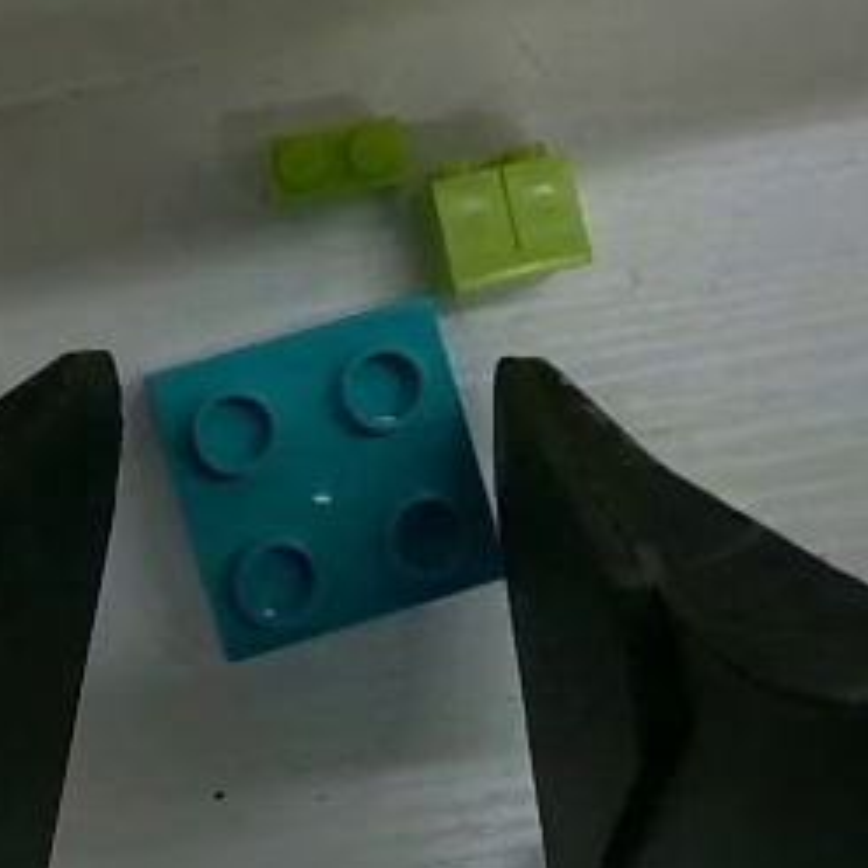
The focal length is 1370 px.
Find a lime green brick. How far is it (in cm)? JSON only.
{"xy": [341, 162], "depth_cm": 15.5}
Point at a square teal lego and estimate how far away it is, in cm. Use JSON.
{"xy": [316, 446], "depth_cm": 14.5}
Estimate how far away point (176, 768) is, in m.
0.159
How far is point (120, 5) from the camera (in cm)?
10.6
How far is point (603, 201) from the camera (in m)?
0.168
